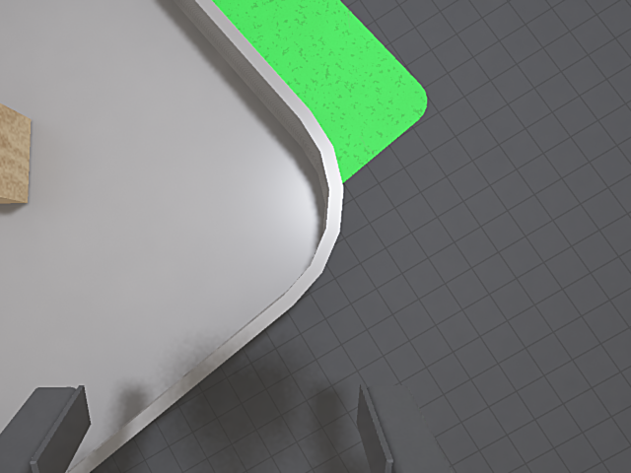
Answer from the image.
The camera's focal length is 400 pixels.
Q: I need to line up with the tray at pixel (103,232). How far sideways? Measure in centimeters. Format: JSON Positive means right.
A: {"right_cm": -6.8}
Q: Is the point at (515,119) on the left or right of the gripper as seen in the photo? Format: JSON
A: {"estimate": "right"}
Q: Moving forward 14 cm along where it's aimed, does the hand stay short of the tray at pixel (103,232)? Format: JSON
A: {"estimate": false}
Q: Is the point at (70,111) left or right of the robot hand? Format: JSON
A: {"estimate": "left"}
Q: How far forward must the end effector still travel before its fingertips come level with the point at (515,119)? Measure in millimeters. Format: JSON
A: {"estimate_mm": 107}
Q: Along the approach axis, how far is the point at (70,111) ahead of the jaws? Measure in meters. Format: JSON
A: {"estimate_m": 0.130}
